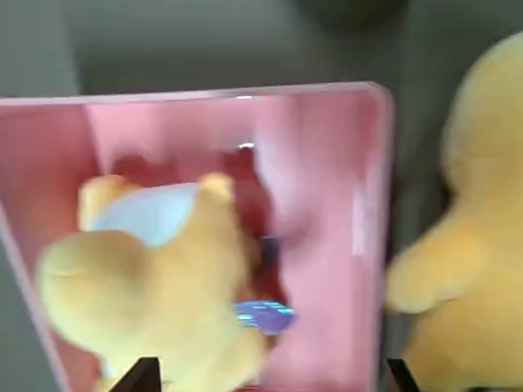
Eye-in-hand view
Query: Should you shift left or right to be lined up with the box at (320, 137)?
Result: Easy: right.
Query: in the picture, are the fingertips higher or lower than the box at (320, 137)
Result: In the picture, the fingertips appear lower than the box at (320, 137).
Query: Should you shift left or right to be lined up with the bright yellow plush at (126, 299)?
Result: Easy: left.
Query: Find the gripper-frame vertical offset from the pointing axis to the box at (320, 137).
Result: Move 112 mm up.
